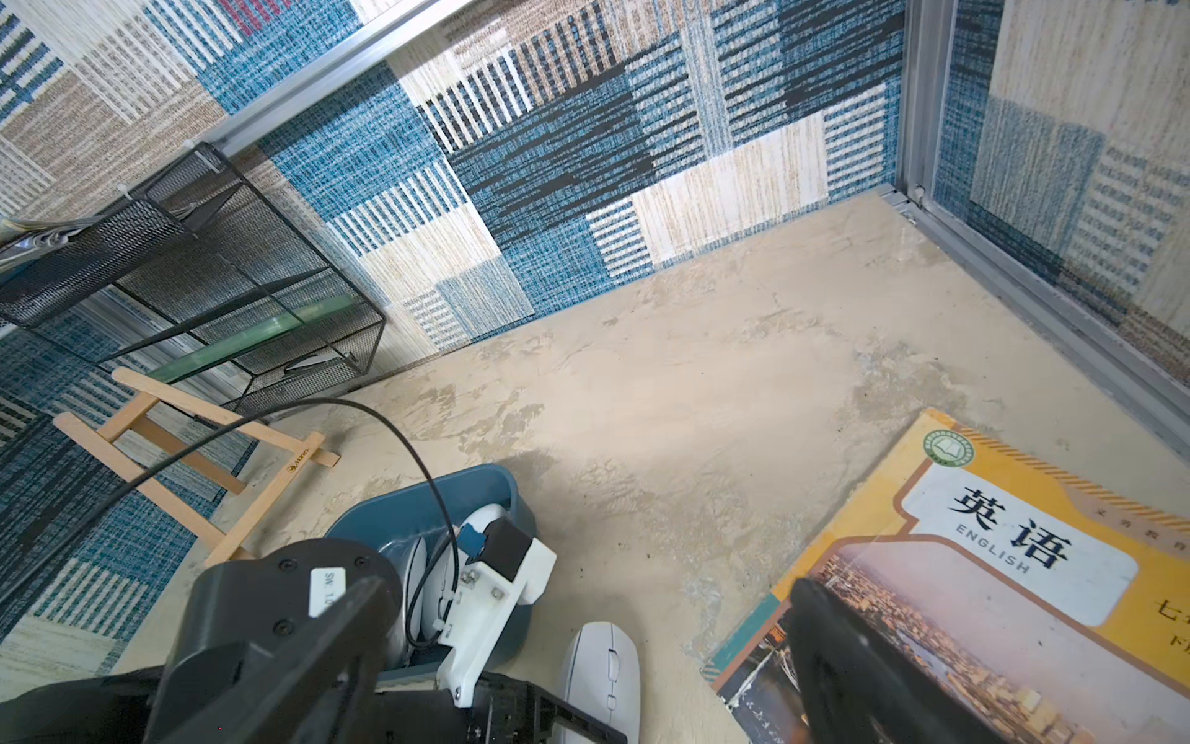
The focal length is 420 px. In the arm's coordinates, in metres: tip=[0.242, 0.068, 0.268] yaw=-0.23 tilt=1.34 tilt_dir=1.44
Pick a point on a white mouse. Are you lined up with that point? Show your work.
White mouse: pixel (601, 668)
Where the gripper would land if lowered vertically: below the picture
Error right in the picture ≈ -0.084 m
Error up in the picture ≈ 0.053 m
Picture right, in the arm's axes = (cos(yaw), sin(yaw)) = (cos(-0.23), sin(-0.23)) = (0.974, -0.228)
Picture up, in the arm's axes = (-sin(yaw), cos(yaw)) = (0.228, 0.974)
Move = error right × picture right + error up × picture up = -0.084 × (0.974, -0.228) + 0.053 × (0.228, 0.974) = (-0.070, 0.071) m
Goal = tip + move = (0.242, 0.068) + (-0.070, 0.071) = (0.172, 0.139) m
Length of the move = √((-0.070)² + 0.071²) = 0.100 m
Lined up (within 0.02 m)? 0.100 ≥ 0.02, so no
